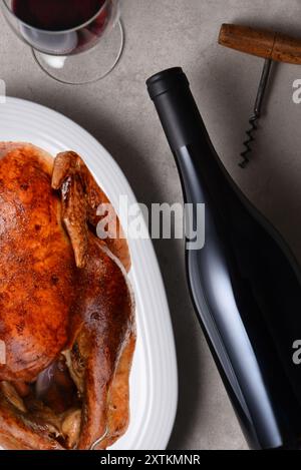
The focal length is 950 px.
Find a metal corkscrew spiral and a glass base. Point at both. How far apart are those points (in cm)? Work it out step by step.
Metal corkscrew spiral: pixel (255, 114), depth: about 72.5 cm
Glass base: pixel (85, 60), depth: about 73.3 cm
Difference across the image: about 13.7 cm
Depth difference = 73.3 - 72.5 = 0.8 cm
Distance = sqrt(difference across the image^2 + depth difference^2) = sqrt(13.7^2 + 0.8^2) = 13.7 cm
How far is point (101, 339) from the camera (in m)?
0.683
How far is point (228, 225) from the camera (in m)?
0.678
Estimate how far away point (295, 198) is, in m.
0.726
